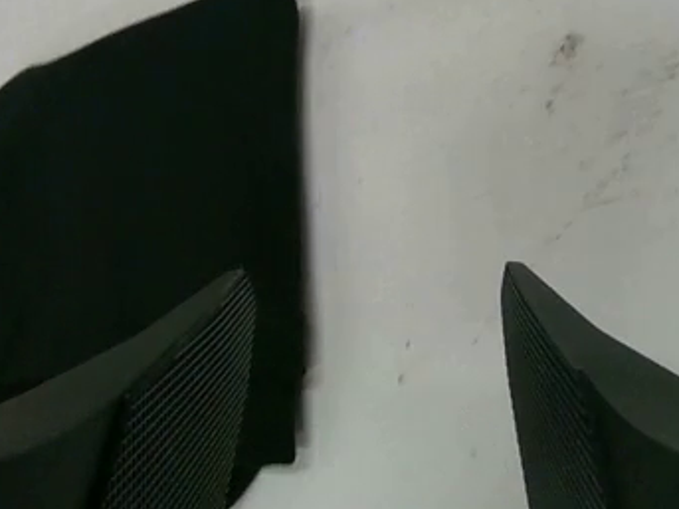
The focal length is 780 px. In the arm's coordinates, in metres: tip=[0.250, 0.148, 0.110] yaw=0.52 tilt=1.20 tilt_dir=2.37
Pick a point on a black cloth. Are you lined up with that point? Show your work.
Black cloth: at (131, 167)
Spot straight below the gripper: (575, 310)
Gap right in the image: about -0.188 m
Gap up in the image: about 0.070 m
Image right, in the arm's axes = (cos(yaw), sin(yaw)) = (cos(0.52), sin(0.52)) = (0.868, 0.497)
Image up, in the arm's axes = (-sin(yaw), cos(yaw)) = (-0.497, 0.868)
Move = gap right * image right + gap up * image up = -0.188 * (0.868, 0.497) + 0.070 * (-0.497, 0.868) = (-0.198, -0.033) m
Target = tip + move = (0.250, 0.148) + (-0.198, -0.033) = (0.052, 0.115) m
Distance to move = sqrt((-0.198)^2 + (-0.033)^2) = 0.201 m
Lined up (within 0.02 m)? 0.201 >= 0.02, so no
